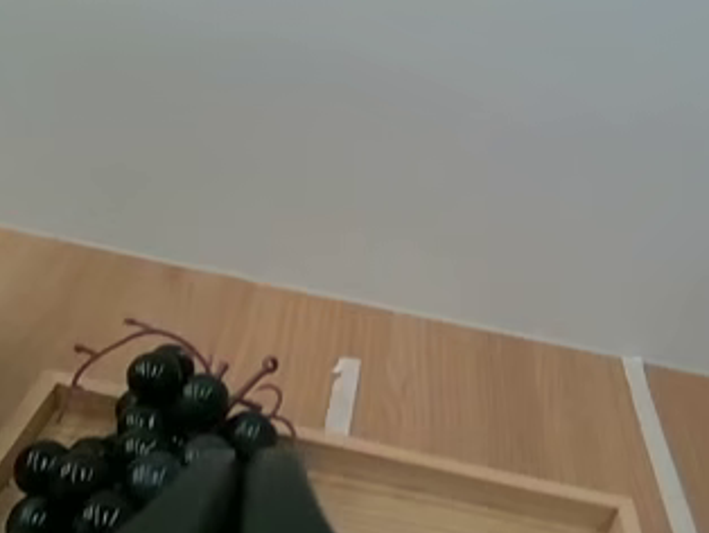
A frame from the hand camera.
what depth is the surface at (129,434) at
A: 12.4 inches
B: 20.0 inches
A: 12.4 inches
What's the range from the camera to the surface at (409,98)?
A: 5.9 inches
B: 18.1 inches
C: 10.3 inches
B: 18.1 inches
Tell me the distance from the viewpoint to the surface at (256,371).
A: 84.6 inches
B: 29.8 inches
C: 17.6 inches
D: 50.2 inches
C: 17.6 inches
